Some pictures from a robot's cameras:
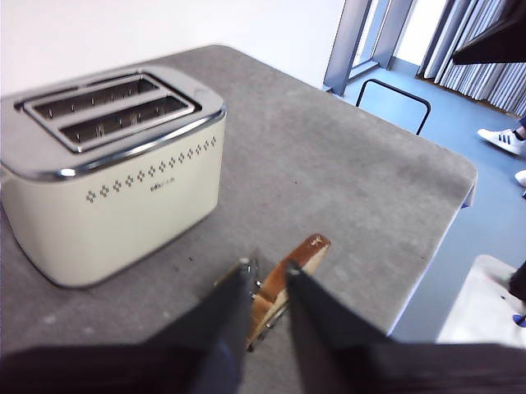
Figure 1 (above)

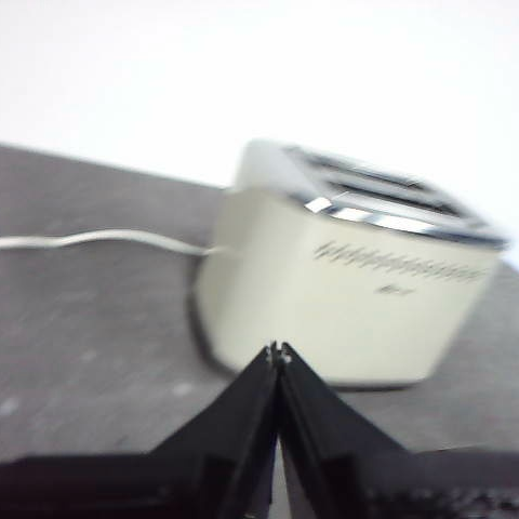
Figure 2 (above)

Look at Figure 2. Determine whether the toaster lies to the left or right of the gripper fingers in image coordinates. Right
